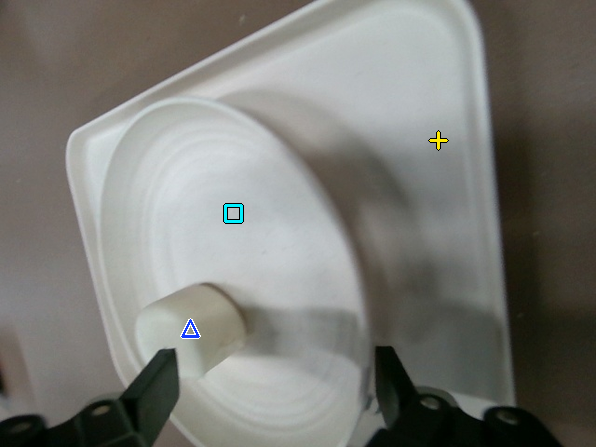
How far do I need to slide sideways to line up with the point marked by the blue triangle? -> Left by 4.4 cm.
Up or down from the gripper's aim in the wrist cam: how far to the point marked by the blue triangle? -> Up by 0.7 cm.
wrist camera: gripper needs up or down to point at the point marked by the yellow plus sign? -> Up.
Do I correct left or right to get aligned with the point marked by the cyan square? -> Left.
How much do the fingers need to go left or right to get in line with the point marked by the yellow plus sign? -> Right by 5.9 cm.
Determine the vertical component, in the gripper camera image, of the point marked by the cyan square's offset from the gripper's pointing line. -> Up by 6.2 cm.
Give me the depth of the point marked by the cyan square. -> 19.5 cm.
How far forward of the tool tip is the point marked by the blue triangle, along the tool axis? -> 1.6 cm.
